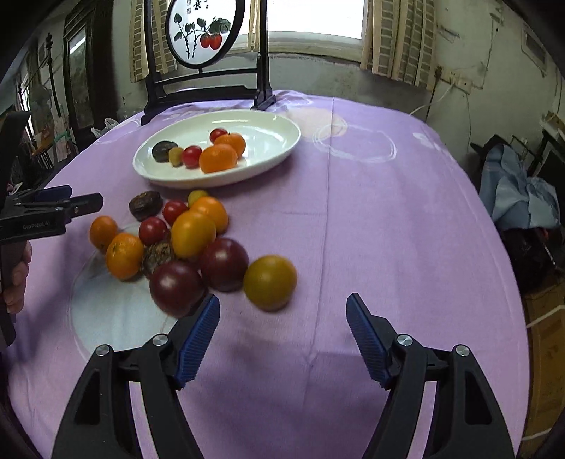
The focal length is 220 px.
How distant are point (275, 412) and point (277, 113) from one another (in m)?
0.508

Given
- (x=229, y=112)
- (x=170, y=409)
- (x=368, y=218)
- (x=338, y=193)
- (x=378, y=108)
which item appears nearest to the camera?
(x=170, y=409)

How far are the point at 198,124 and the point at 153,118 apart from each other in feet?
0.914

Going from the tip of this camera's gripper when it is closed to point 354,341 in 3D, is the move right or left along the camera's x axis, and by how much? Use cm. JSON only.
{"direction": "right", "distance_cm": 5.0}

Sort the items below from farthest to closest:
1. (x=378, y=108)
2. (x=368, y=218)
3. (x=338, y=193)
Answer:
(x=378, y=108) > (x=338, y=193) > (x=368, y=218)

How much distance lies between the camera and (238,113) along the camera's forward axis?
364 mm

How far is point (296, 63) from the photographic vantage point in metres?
0.802

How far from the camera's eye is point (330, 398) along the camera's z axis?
0.114 meters

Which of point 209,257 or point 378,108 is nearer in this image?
point 209,257

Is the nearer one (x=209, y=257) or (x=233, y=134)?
(x=209, y=257)

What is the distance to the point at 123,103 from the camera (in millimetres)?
1044

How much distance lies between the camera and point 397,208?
0.754 ft

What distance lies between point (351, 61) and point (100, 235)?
113.0 cm

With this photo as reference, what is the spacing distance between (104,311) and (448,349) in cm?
30.3

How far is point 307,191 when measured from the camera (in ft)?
0.818

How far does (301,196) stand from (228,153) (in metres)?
0.098

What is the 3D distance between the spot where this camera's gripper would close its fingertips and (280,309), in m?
0.034

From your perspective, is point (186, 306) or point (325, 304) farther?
point (325, 304)

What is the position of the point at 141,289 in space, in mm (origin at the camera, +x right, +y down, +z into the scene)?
(-129, 44, 162)

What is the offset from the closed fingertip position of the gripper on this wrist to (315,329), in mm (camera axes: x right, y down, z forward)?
(22, 28, 19)

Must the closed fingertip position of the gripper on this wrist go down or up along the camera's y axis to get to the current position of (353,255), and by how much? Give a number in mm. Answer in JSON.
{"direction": "up", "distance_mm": 23}

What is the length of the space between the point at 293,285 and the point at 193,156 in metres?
0.217

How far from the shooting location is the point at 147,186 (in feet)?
0.842

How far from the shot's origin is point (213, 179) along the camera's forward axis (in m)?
0.213

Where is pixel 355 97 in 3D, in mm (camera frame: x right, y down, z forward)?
(355, -711, 875)

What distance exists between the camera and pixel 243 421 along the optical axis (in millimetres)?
103

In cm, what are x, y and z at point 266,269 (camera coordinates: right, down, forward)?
(-1.2, 1.9, 14.4)
